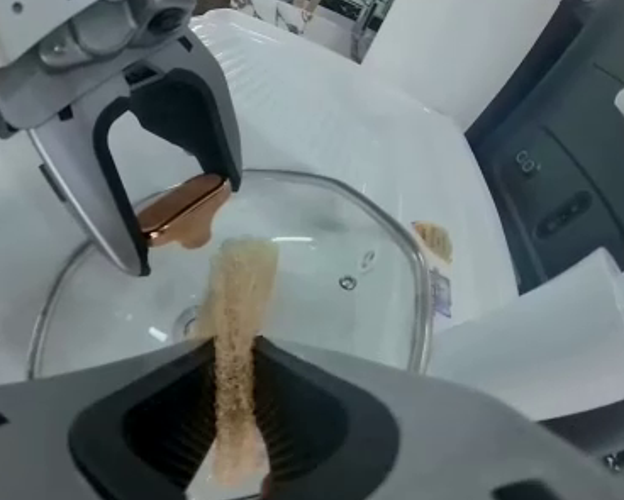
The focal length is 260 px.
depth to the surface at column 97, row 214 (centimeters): 9
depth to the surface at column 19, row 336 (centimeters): 15
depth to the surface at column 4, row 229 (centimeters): 16
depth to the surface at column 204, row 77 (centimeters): 12
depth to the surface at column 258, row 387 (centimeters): 10
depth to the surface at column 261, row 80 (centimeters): 32
